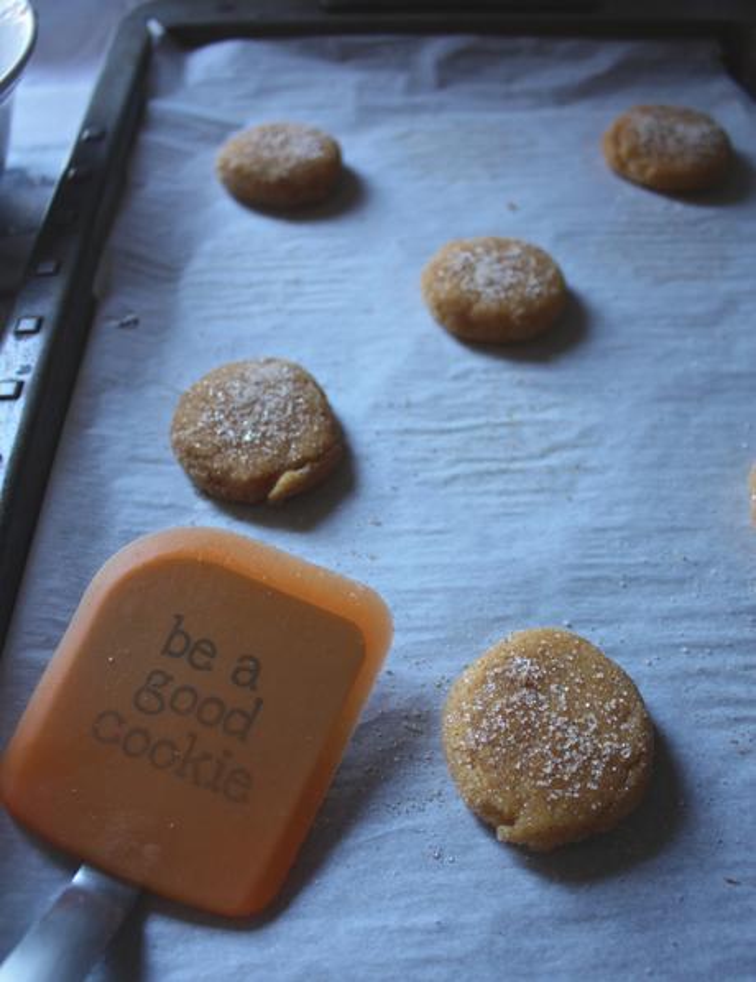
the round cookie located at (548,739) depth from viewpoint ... 36.1 centimetres
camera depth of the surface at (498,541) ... 41.5 centimetres
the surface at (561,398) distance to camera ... 45.3 centimetres
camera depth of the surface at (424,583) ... 40.5 centimetres
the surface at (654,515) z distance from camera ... 42.1 centimetres
